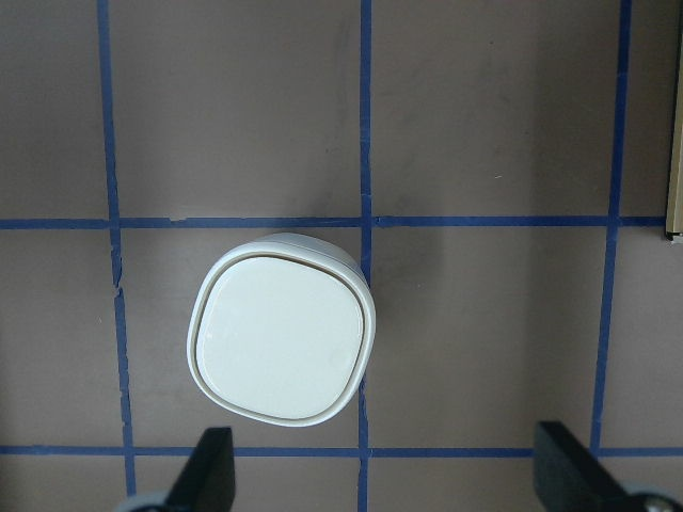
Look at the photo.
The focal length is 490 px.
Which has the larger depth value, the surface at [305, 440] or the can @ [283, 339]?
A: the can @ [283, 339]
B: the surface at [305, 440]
B
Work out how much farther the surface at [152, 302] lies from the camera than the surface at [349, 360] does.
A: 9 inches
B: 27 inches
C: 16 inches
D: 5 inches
D
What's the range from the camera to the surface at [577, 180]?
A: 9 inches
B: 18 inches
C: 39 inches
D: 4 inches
B
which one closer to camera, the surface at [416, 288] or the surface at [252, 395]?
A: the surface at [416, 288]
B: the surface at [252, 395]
B
